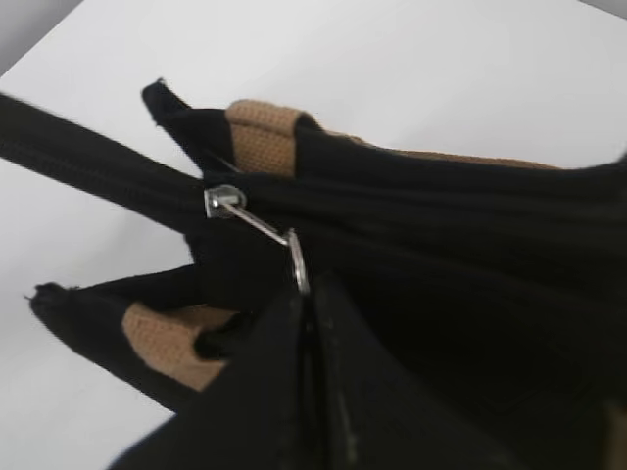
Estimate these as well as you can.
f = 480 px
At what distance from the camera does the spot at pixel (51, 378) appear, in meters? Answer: approximately 0.379 meters
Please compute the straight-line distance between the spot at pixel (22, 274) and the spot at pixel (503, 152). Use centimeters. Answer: approximately 40.9 centimeters
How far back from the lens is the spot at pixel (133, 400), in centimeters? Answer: approximately 35.0 centimeters
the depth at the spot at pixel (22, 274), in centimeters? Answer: approximately 42.7 centimeters
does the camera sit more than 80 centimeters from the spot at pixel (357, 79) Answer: no
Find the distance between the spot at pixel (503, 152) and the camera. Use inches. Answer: approximately 12.9 inches
